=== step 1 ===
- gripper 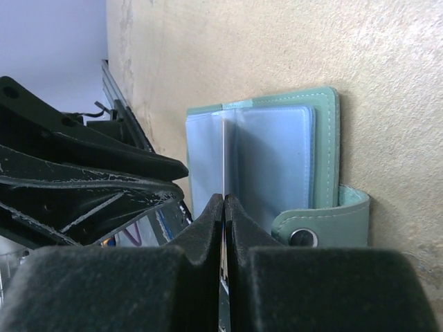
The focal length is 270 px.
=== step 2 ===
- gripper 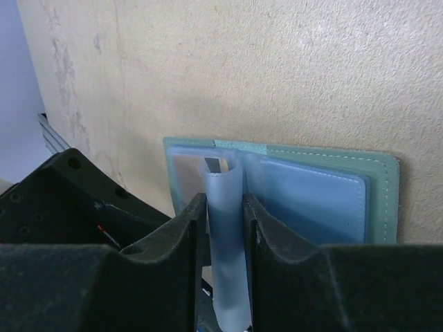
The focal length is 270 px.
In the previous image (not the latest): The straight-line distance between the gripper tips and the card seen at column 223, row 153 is 3.8 cm.
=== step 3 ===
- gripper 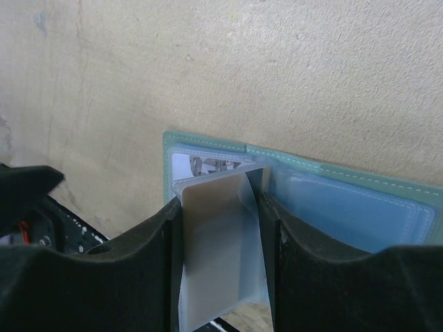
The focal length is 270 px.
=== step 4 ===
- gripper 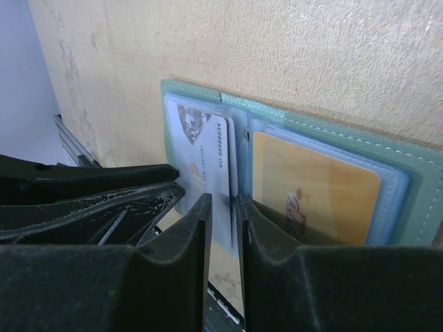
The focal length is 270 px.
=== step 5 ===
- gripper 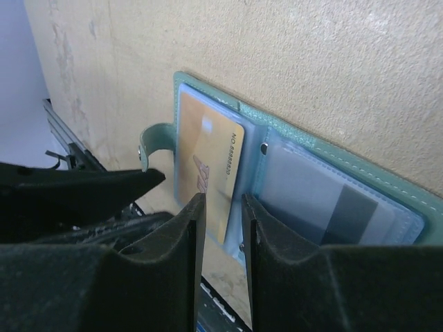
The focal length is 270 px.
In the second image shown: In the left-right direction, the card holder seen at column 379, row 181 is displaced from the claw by 5.9 cm right.
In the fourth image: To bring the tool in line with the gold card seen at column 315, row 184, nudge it right.
